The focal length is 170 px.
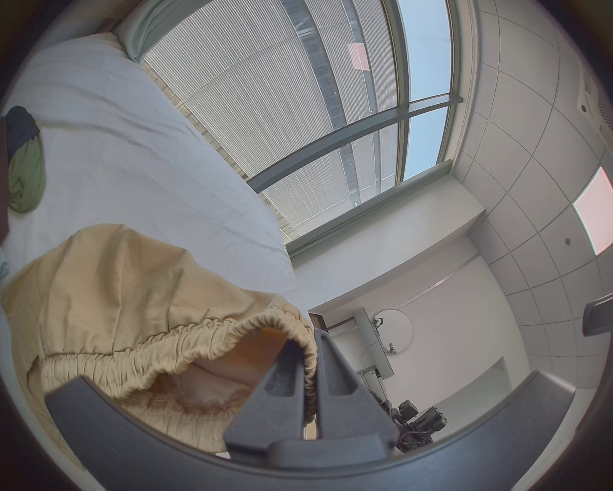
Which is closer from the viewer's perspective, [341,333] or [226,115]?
[226,115]

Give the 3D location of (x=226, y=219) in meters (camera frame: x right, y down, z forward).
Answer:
(-0.368, -0.122, 0.714)

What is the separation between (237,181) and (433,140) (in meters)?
2.464

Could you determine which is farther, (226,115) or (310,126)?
(310,126)

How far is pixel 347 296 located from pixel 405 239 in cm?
103.3

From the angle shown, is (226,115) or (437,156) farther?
(437,156)

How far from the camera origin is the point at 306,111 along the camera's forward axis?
42.11 inches

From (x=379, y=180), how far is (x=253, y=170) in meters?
1.493

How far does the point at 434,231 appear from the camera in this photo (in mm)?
1782

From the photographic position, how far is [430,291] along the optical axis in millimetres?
2067

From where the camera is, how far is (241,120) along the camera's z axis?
3.165ft

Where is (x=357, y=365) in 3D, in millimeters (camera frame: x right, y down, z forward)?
(757, 1753, 2042)

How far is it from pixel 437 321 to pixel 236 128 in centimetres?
323.4

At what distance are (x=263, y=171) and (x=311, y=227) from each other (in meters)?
0.951

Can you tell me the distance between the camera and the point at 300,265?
2.167 metres

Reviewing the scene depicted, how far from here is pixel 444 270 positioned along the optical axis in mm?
2086

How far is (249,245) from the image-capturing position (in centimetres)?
82.0

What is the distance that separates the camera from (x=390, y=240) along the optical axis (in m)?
1.925

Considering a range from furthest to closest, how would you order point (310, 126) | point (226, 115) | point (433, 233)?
point (433, 233) > point (310, 126) > point (226, 115)

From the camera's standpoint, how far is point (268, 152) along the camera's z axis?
1.267m

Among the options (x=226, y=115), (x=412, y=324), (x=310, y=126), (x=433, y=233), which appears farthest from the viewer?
(x=412, y=324)

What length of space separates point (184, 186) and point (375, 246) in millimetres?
1971

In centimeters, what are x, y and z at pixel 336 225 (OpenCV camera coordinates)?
(38.3, -25.7, 202.8)
